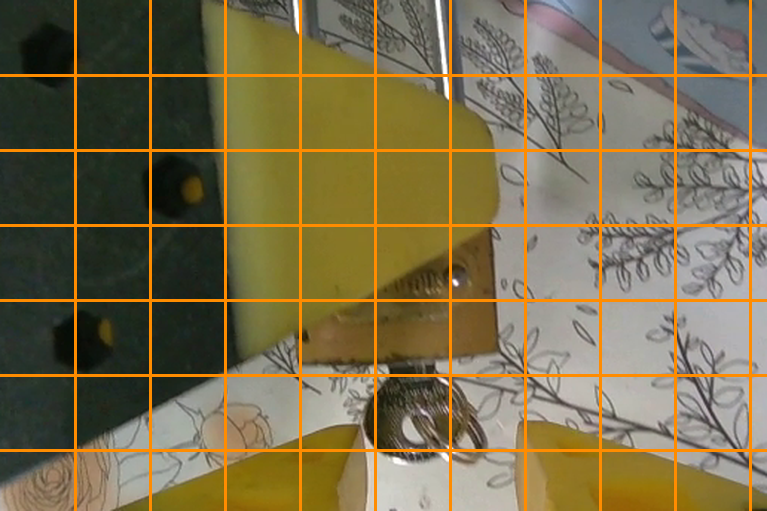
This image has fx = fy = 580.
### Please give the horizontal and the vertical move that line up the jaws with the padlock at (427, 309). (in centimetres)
left: 0.2 cm; up: 2.7 cm

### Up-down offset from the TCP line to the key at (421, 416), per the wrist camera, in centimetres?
up: 1.0 cm

